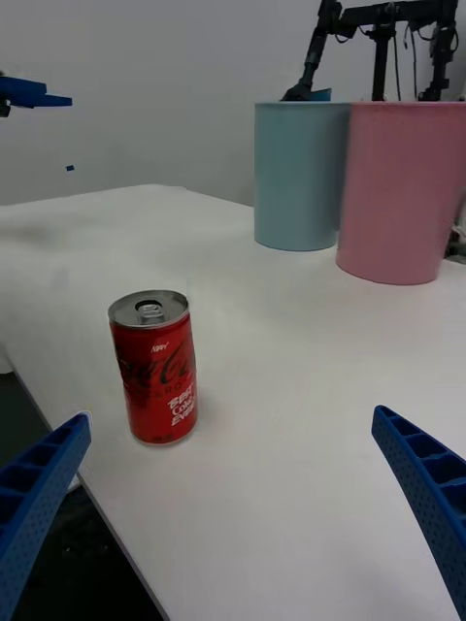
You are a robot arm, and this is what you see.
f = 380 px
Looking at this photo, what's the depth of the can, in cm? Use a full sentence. The depth of the can is 24.1 cm.
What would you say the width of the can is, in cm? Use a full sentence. The width across the can works out to 5.0 cm.
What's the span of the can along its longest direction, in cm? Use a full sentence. In real life, the can is about 10.9 cm long.
